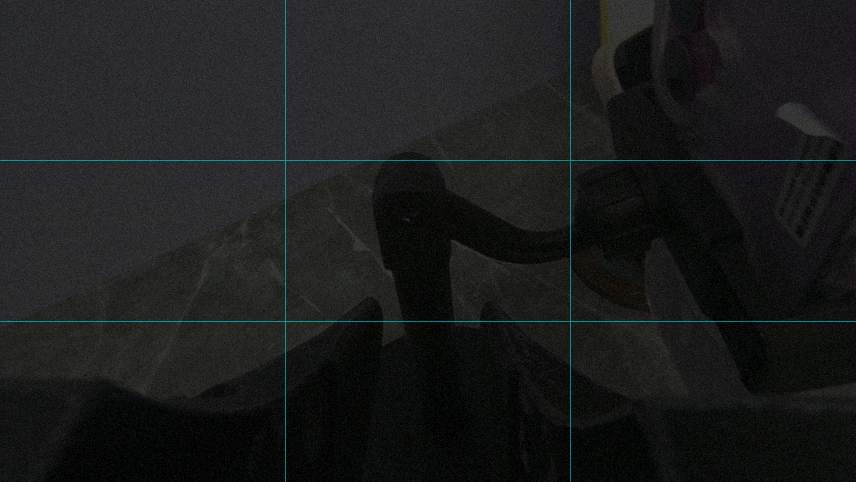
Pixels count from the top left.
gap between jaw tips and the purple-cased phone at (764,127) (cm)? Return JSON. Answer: {"result_cm": 10.1}
